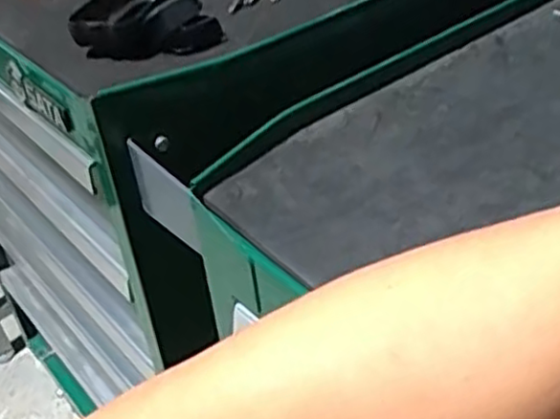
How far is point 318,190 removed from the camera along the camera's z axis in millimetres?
363

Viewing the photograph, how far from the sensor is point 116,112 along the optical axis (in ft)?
1.513

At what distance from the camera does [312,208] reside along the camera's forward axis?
0.351 meters

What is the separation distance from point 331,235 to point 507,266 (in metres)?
0.118

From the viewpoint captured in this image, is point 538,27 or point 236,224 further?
point 538,27

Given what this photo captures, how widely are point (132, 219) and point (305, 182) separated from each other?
0.569ft

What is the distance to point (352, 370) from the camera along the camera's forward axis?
0.210m

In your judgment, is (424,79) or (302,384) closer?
(302,384)

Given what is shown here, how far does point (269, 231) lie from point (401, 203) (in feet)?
0.213

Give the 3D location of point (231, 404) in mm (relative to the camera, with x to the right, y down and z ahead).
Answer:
(-14, 56, 209)

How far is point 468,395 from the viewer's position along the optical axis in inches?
8.21

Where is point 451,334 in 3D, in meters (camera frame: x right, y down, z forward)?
(0.050, 0.037, 0.215)

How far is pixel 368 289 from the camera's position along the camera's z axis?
22.9cm

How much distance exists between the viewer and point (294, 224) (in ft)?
1.117

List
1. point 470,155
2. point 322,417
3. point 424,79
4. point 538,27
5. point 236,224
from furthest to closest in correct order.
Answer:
1. point 538,27
2. point 424,79
3. point 470,155
4. point 236,224
5. point 322,417

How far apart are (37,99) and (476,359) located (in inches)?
16.65

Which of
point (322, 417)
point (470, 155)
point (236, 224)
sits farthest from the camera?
point (470, 155)

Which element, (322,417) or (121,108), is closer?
(322,417)

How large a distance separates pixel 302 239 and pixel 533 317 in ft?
0.441

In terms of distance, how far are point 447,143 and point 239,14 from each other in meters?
0.235

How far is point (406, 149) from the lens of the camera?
1.271ft

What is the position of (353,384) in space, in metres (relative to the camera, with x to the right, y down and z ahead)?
(0.021, 0.050, 0.209)

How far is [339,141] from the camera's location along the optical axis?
1.318 feet
